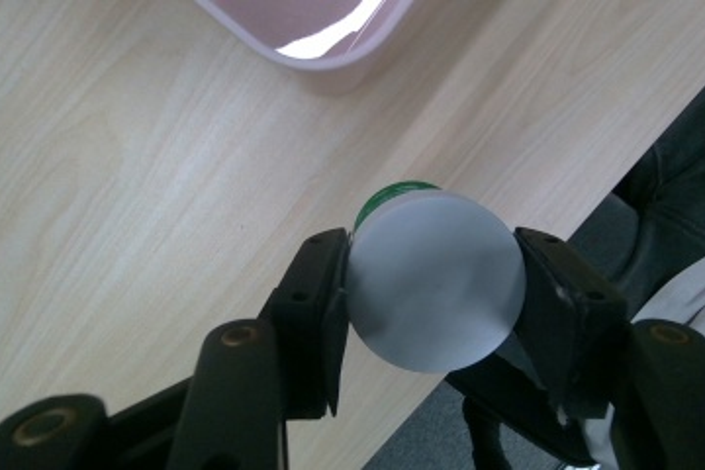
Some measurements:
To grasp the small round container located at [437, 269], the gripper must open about 0.039 meters.
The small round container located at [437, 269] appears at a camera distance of 0.091 meters.
